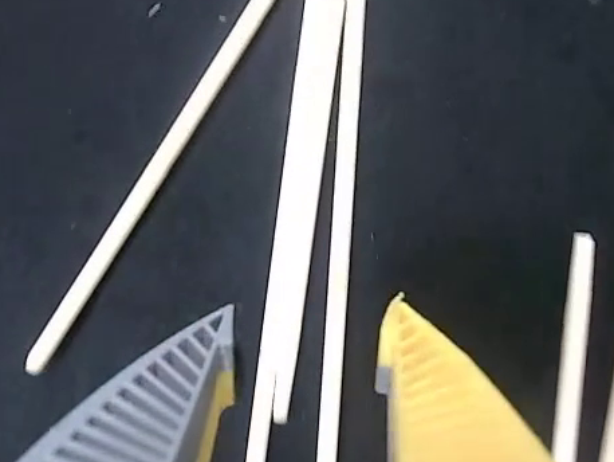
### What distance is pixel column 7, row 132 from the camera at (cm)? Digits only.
18.5

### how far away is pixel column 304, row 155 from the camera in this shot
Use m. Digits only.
0.182

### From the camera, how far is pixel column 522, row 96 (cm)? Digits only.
18.2

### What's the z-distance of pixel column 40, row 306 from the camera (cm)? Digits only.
18.4

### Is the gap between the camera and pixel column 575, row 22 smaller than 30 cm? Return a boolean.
True

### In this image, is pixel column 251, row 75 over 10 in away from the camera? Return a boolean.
False

